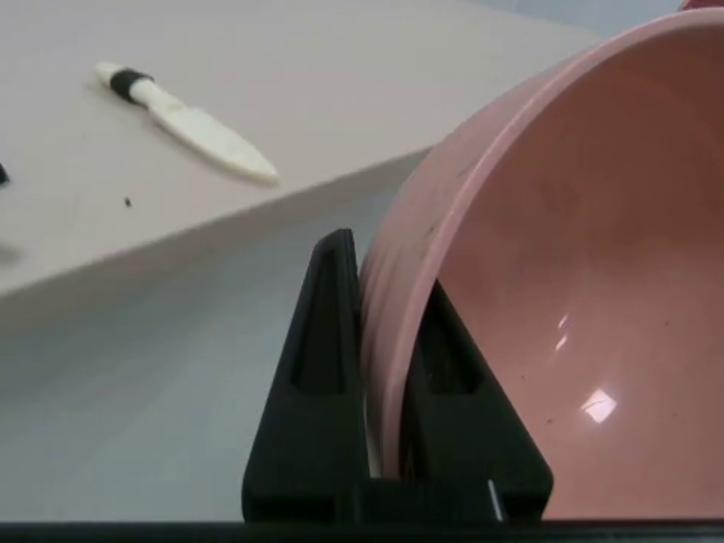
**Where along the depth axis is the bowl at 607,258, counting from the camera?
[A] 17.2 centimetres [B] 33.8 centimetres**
[A]

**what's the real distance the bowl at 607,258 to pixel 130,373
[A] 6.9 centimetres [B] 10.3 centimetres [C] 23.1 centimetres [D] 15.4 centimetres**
[C]

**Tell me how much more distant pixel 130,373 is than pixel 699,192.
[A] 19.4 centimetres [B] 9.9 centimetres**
[B]

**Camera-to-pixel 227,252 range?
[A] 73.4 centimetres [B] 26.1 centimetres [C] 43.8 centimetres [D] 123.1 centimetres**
[B]

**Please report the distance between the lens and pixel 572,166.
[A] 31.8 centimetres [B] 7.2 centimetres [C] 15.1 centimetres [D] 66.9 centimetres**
[C]

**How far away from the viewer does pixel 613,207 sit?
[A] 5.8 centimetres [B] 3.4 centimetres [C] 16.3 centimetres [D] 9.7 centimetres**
[C]

